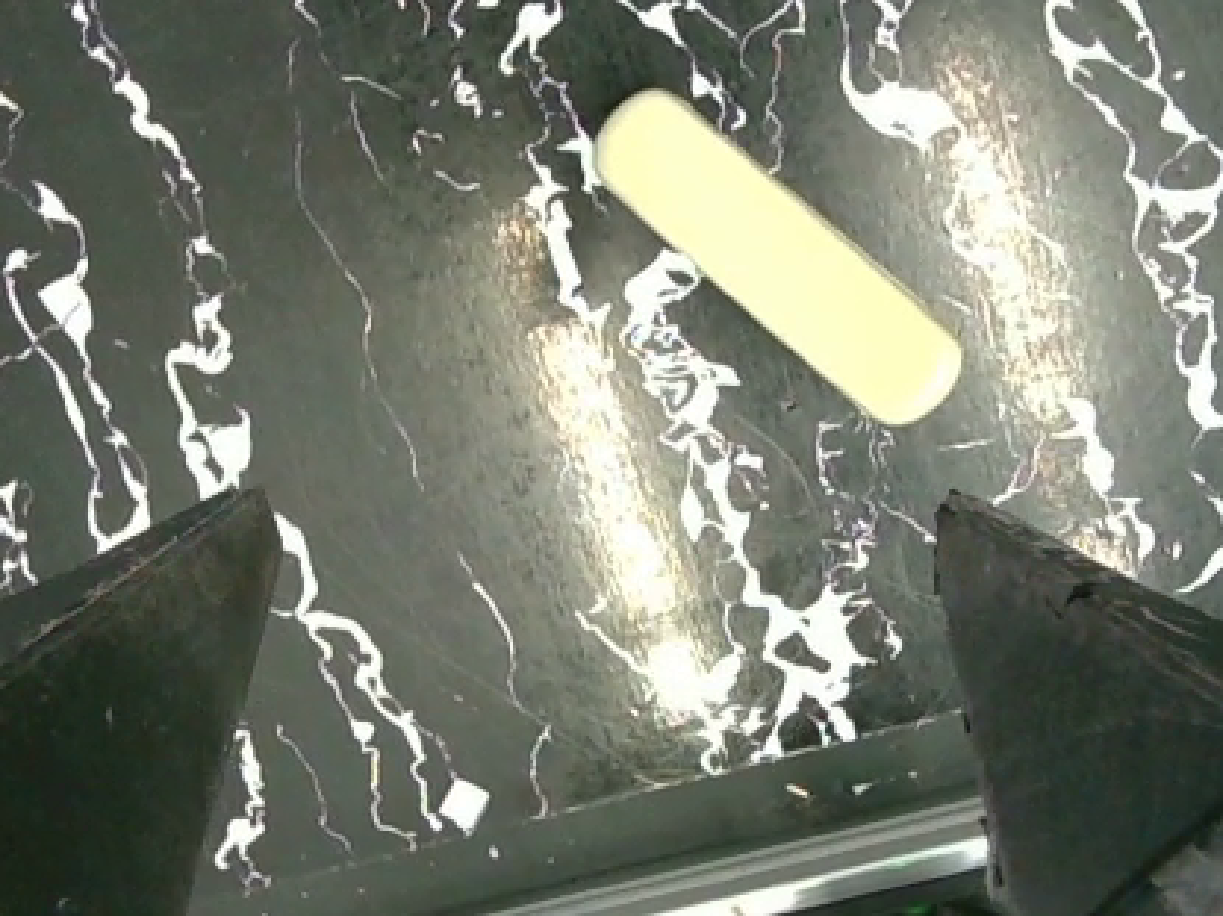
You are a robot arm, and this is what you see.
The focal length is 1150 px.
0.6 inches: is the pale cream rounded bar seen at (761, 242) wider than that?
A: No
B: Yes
B
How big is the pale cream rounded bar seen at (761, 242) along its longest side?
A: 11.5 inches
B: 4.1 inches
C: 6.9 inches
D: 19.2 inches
B
